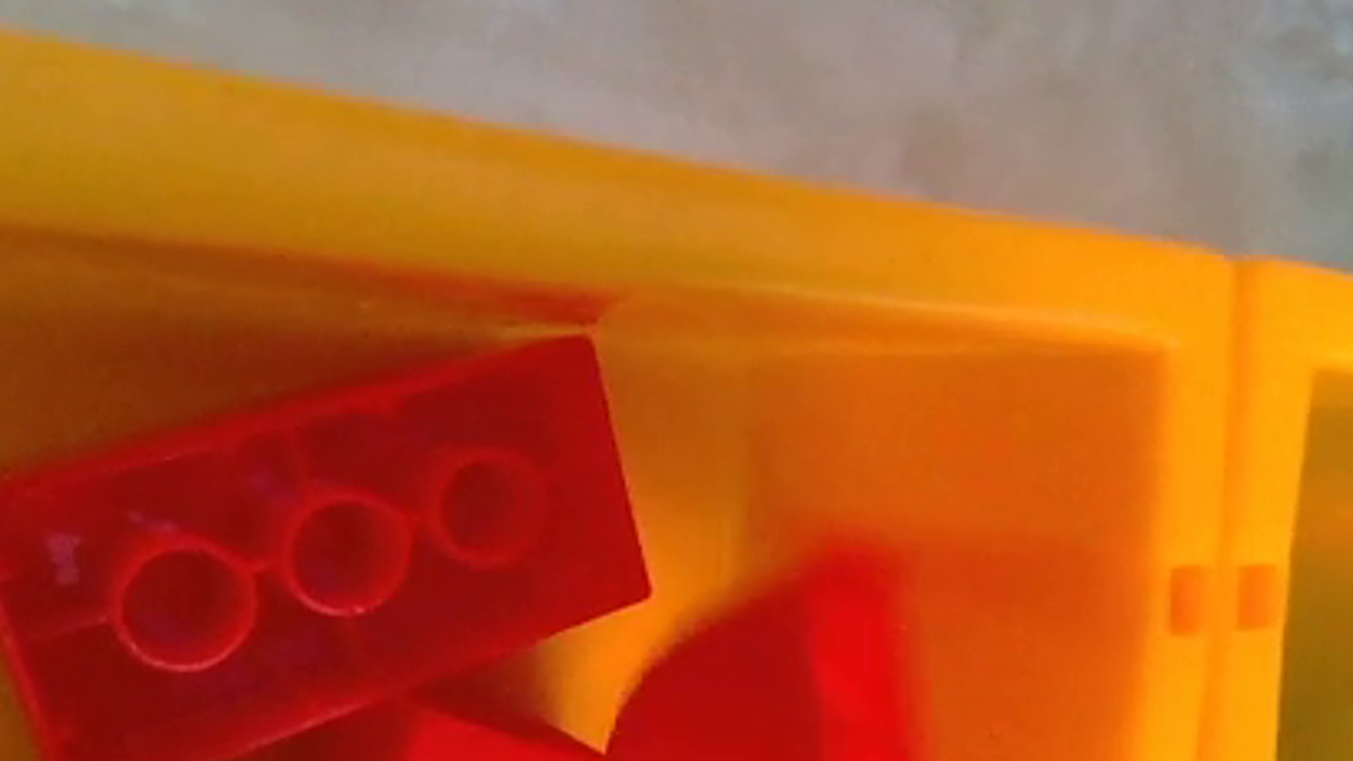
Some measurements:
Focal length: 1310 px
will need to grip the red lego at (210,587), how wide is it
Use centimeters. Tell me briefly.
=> In reality, the red lego at (210,587) is 3cm wide.
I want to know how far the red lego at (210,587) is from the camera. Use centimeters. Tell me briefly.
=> The red lego at (210,587) has a depth from the camera of 13cm.
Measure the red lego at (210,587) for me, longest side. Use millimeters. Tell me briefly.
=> The longest visible dimension of the red lego at (210,587) is 64mm.
